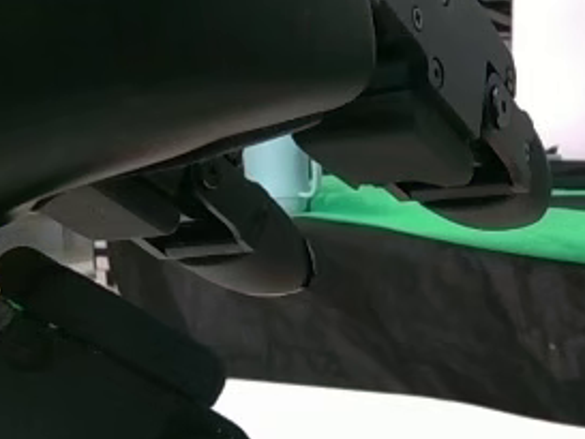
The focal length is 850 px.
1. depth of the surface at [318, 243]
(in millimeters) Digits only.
871
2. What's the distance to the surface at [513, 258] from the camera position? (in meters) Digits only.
0.795
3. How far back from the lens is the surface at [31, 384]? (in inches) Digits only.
3.5
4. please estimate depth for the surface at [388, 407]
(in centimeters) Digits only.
58.9
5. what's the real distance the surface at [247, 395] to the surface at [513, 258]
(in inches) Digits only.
12.2
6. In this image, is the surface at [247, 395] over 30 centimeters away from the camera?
yes
